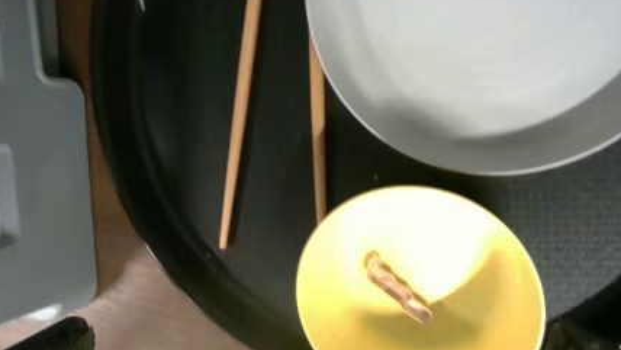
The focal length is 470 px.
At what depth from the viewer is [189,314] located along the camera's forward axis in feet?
1.108

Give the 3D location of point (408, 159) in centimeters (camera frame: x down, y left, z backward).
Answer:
(-0.9, -5.5, -26.7)

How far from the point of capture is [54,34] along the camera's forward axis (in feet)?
1.048

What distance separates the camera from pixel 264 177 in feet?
0.974

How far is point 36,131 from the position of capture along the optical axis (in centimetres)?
29.8

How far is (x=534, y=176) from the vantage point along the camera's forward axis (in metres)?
0.248

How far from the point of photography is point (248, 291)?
1.038 feet

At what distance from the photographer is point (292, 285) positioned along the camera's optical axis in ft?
1.002

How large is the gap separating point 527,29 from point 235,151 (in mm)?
178

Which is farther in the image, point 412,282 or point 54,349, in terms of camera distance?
point 412,282

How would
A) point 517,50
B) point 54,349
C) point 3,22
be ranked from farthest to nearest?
point 3,22
point 517,50
point 54,349

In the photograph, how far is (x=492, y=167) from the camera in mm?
249

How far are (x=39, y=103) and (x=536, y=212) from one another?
0.303 metres

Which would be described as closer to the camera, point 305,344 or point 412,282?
point 412,282

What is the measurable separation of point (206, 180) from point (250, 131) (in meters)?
0.046

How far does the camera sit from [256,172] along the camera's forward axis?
0.298 meters

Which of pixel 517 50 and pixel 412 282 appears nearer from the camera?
pixel 517 50

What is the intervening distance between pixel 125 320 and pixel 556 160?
0.313 meters

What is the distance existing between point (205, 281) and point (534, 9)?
0.253 m

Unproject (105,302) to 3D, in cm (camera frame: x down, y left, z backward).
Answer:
(9.8, 15.7, -36.1)

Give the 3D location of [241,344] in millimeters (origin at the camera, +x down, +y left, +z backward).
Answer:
(118, 48, -329)

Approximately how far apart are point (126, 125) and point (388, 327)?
0.211 metres

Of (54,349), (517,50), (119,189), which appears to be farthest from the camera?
(119,189)
